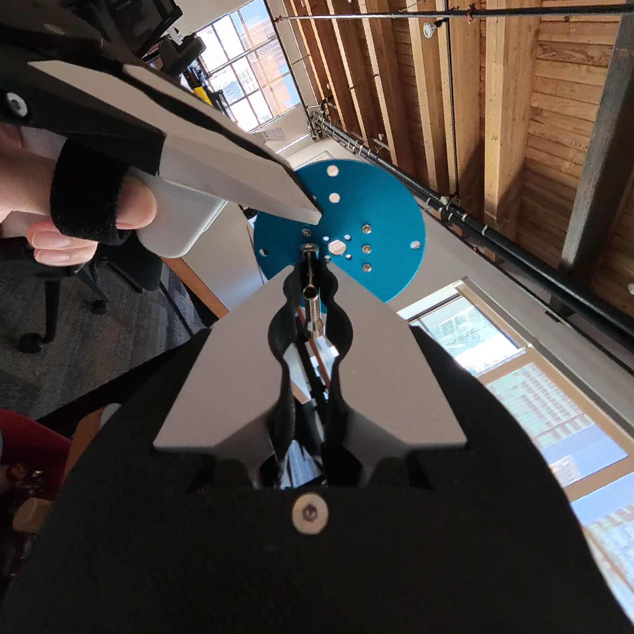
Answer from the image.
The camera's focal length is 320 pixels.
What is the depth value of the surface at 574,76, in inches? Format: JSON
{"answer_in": 91.0}
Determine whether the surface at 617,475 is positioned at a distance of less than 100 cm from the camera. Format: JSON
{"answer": false}
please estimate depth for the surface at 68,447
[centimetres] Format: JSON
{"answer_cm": 80.0}
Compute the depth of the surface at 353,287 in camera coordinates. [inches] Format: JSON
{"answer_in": 4.5}
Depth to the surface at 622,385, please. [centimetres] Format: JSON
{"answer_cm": 303.6}
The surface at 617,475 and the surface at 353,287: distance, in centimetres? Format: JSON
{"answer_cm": 413.4}
